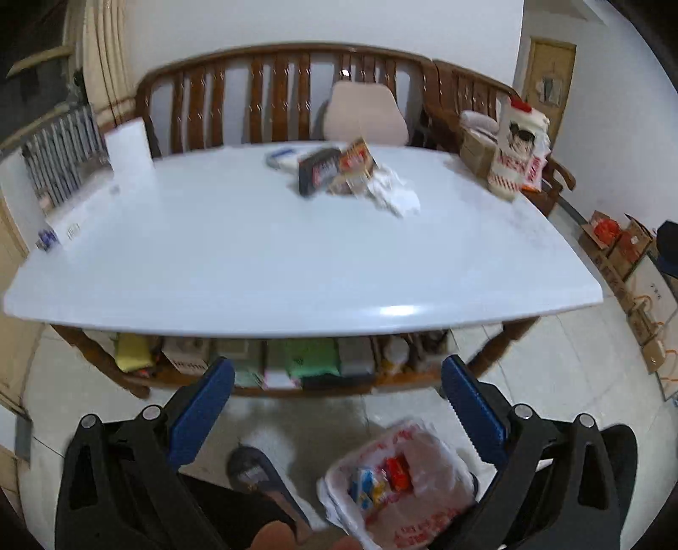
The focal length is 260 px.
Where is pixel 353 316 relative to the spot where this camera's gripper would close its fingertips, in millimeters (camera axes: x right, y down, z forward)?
(14, -8, 86)

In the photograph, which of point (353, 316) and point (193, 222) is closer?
point (353, 316)

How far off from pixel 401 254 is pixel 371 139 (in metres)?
1.033

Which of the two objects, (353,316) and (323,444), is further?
(323,444)

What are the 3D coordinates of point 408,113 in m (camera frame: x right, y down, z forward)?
(0.420, -1.007, 1.241)

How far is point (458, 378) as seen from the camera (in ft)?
0.298

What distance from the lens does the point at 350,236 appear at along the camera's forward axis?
11.30 inches

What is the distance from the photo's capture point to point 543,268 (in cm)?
27.6

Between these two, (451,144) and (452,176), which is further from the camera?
(451,144)

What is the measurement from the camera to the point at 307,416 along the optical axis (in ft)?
2.028

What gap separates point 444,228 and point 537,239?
0.603 feet

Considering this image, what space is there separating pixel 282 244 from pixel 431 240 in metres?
0.171

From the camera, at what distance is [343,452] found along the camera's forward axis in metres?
0.558

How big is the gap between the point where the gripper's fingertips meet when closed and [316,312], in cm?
8.8

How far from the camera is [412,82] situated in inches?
43.53

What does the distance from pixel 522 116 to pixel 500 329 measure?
2.574ft

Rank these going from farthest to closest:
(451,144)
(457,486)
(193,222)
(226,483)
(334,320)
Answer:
(451,144) > (226,483) > (457,486) > (193,222) > (334,320)

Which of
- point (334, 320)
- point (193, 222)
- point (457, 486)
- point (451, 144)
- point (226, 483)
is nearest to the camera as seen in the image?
point (334, 320)

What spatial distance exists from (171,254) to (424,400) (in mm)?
701

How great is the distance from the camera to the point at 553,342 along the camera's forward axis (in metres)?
0.797

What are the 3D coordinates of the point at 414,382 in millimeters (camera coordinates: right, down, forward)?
(169, 214, 523)

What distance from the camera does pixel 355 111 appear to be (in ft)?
3.357

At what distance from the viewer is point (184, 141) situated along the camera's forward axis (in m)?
1.111

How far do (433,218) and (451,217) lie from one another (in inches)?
1.24

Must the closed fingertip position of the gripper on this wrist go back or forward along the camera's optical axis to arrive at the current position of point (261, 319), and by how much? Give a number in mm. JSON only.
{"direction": "forward", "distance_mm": 78}

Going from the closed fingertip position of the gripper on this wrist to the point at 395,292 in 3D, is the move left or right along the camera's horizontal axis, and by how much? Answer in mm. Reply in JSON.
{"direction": "right", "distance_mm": 54}

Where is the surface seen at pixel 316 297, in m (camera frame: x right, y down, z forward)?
(-0.018, 0.011, 0.226)
